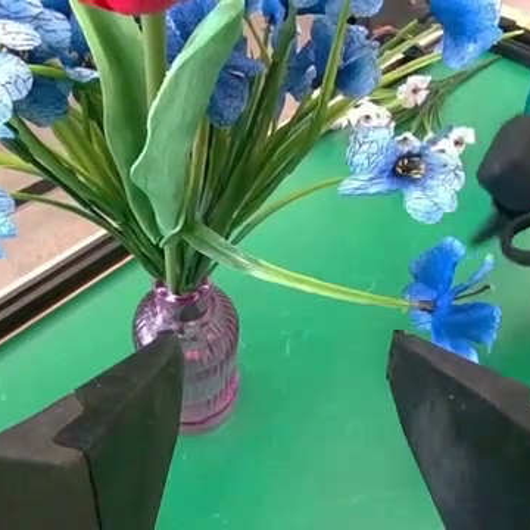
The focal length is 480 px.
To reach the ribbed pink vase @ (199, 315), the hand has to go left.
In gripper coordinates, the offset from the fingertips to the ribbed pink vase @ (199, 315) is 0.035 m to the left, 0.049 m down and 0.123 m forward.
